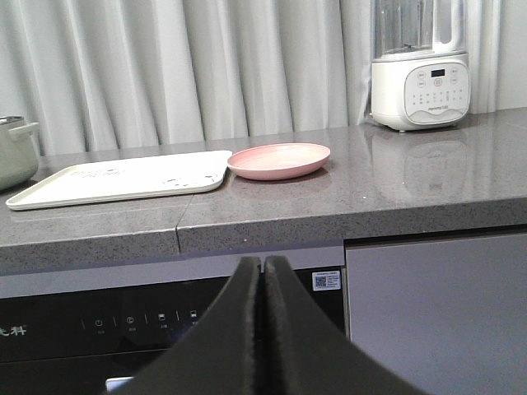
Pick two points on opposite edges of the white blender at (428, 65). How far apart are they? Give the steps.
Actual span ≈ 21.1 cm
Edge pixels: (372, 65), (467, 65)
Span in the image = 467 - 372 = 95 px
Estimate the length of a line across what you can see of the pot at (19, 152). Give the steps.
Actual span ≈ 14.6 cm
Edge pixels: (19, 116), (19, 183)
Span in the image = 183 - 116 = 67 px
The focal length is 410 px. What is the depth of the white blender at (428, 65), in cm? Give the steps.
Depth = focal length × actual span / span in the image = 410 × 21.1 / 95 = 91.1 cm
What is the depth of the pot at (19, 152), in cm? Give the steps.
Depth = focal length × actual span / span in the image = 410 × 14.6 / 67 = 89.3 cm
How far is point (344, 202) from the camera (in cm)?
58.2
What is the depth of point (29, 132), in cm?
83.7
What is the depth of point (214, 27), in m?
1.099
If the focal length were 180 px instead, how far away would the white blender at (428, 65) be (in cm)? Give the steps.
Depth = focal length × actual span / span in the image = 180 × 21.1 / 95 = 40.0 cm
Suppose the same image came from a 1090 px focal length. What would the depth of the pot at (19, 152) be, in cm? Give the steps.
Depth = focal length × actual span / span in the image = 1090 × 14.6 / 67 = 237.5 cm
